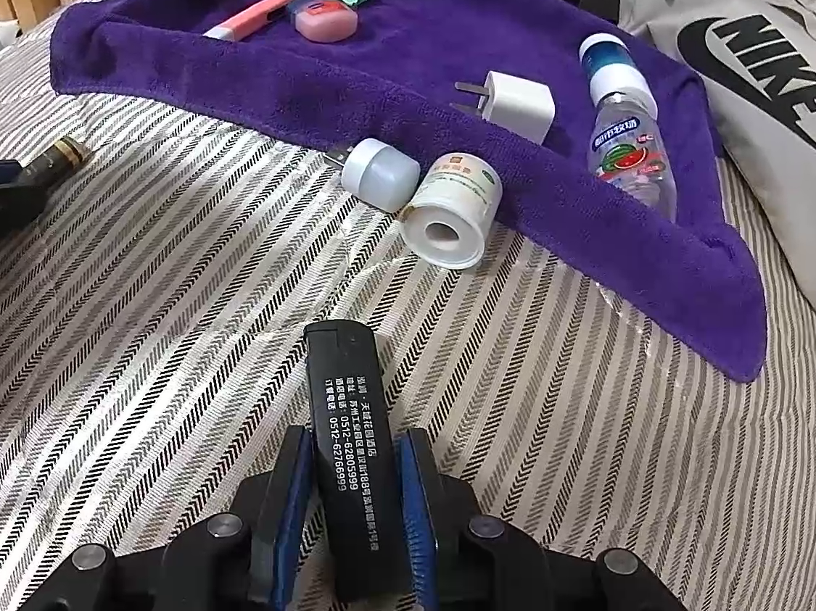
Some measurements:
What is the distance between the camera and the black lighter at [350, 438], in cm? 11.3 cm
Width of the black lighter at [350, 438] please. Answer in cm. 2.0 cm
